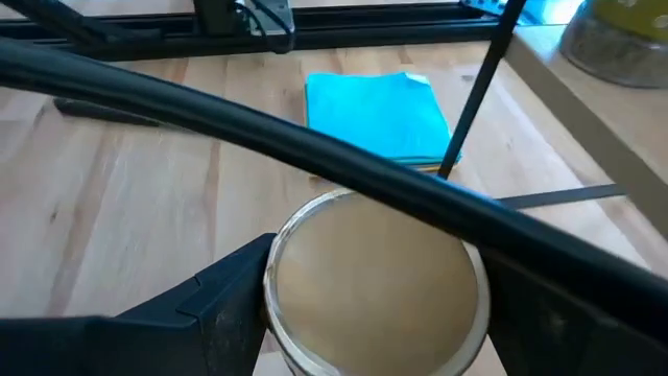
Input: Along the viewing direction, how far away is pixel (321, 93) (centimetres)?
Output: 33 cm
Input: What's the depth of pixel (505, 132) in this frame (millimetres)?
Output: 329 mm
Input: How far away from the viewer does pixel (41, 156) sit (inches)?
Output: 11 in
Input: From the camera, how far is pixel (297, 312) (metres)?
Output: 0.08 m
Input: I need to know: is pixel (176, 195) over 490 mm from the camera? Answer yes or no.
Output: No
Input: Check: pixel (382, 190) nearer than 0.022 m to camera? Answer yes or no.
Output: No
